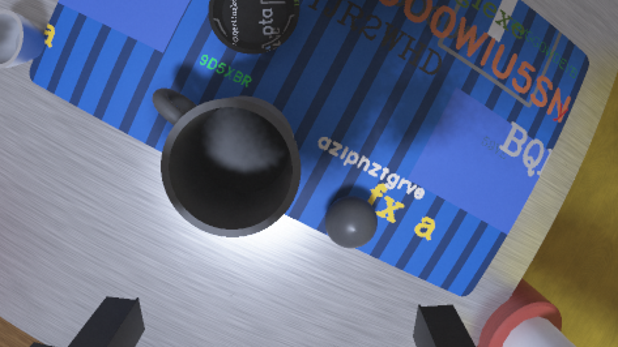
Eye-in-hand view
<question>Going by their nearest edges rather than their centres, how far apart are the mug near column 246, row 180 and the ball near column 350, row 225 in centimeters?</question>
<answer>about 3.8 centimetres</answer>
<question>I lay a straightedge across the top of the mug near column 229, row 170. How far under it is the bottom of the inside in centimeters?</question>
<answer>about 8.3 centimetres</answer>
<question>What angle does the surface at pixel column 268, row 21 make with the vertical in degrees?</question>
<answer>about 90 degrees</answer>
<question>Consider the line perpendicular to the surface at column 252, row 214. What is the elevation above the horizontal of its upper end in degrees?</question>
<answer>about 0 degrees</answer>
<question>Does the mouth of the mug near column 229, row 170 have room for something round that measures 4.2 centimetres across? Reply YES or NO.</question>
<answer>YES</answer>
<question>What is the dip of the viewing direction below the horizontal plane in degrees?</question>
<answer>about 78 degrees</answer>
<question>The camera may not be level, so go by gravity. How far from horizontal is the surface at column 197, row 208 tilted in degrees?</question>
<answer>about 90 degrees</answer>
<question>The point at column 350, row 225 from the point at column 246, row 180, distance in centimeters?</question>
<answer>about 8.7 centimetres</answer>
